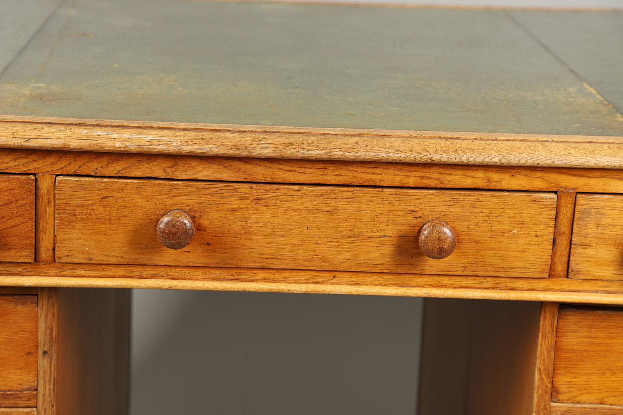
Prompt: Now find how far the round wooden knob at (437, 239) is from the drawer front at (303, 226). Give it in millimeters.
Response: approx. 154 mm

Prompt: how long is the drawer front at (303, 226)
Give it in millimeters.
Response: approx. 565 mm

Prompt: Is the width of the round wooden knob at (437, 239) above 100 mm?
Response: no

Prompt: please estimate depth for the drawer front at (303, 226)
Give it in millimeters.
Response: approx. 1068 mm

Prompt: Give me the range from the camera to the round wooden knob at (437, 239). Give it in millimeters.
Response: approx. 1039 mm

